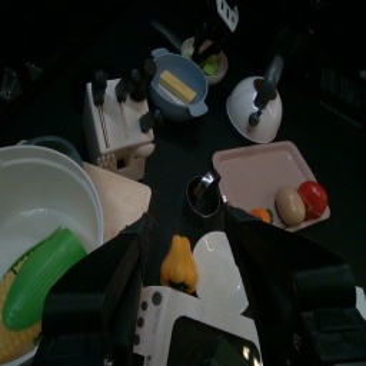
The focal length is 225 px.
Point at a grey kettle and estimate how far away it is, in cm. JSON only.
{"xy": [257, 103], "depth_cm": 43.9}
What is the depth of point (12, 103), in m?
0.382
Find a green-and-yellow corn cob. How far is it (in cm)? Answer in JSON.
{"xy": [40, 272], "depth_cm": 15.4}
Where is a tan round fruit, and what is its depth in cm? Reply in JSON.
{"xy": [291, 206], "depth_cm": 37.4}
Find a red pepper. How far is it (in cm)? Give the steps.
Position in the image: (312, 197)
Endpoints: (305, 201), (326, 195)
Size in the image = √((326 − 305)² + (201 − 195)²) = 22 px
Real size ≈ 3.5 cm
Distance from the camera = focal length × real size / size in the image = 225 × 3.5 / 22 = 35.8 cm
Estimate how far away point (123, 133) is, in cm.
28.8
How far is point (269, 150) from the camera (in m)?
0.467
